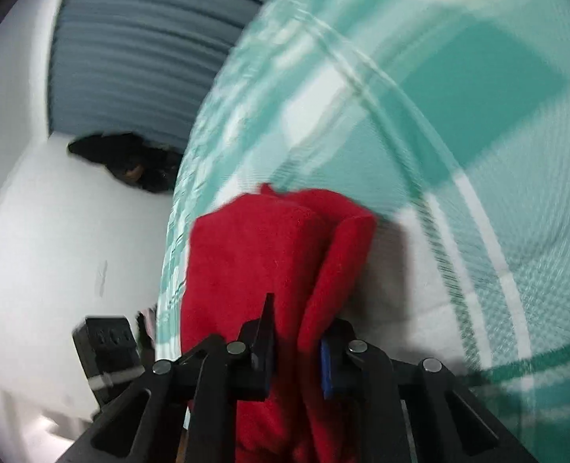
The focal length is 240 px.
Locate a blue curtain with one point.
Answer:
(152, 44)

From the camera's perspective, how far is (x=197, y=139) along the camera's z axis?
0.842 metres

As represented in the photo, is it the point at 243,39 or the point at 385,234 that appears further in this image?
the point at 243,39

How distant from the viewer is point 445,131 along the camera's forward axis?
0.236 feet

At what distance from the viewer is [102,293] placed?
1.607m

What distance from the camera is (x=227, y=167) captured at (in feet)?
1.046

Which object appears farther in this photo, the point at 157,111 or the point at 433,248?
the point at 157,111

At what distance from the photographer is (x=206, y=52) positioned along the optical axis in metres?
1.608

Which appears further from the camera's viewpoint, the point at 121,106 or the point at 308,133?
the point at 121,106

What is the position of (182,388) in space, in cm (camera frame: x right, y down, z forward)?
(-3.5, 5.2, 6.5)

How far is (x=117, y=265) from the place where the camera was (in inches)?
70.91

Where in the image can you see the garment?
(251,251)

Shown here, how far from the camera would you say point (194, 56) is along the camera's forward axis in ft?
5.308

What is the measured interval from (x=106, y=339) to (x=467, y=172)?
29.3cm

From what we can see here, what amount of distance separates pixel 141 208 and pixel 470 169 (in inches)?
102.95

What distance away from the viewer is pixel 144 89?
175.3 cm

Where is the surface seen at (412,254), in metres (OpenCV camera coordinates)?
(0.045, 0.008, 0.078)

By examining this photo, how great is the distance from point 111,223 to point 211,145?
2.084 meters

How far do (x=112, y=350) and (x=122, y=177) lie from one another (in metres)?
2.467
